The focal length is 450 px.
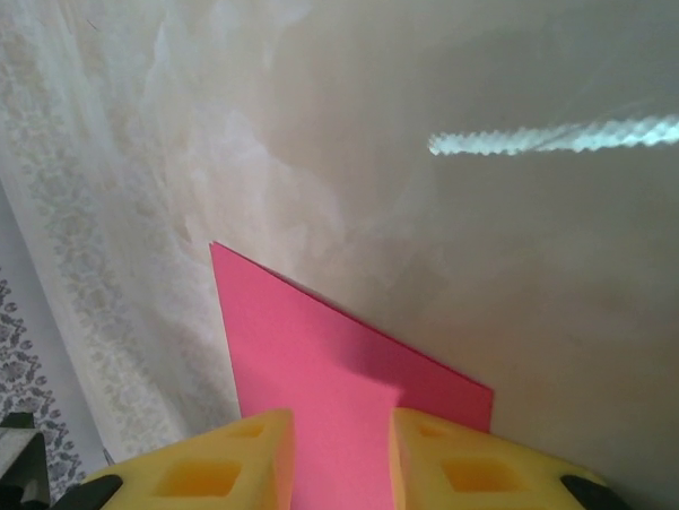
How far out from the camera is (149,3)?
0.394 ft

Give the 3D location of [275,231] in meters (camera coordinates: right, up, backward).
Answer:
(-0.016, 0.006, -0.108)

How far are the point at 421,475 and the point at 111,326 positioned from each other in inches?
11.41

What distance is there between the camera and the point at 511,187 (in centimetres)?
6.0

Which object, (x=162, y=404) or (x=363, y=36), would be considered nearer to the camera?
(x=363, y=36)

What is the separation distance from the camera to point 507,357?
0.069 m

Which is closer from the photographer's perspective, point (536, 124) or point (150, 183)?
point (536, 124)

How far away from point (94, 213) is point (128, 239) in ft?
0.166

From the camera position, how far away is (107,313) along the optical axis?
29.7 cm

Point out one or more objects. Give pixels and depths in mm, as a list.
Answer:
- pink paper (318,347): 110 mm

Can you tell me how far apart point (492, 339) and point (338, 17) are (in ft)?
0.191

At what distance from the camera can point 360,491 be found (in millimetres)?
116

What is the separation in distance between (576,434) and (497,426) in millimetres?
13

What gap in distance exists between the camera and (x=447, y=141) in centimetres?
6.5

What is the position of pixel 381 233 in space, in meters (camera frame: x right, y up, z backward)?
(0.008, 0.004, -0.081)

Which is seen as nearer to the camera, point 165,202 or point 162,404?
point 165,202

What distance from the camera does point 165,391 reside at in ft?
0.798

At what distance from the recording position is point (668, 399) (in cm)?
5.3
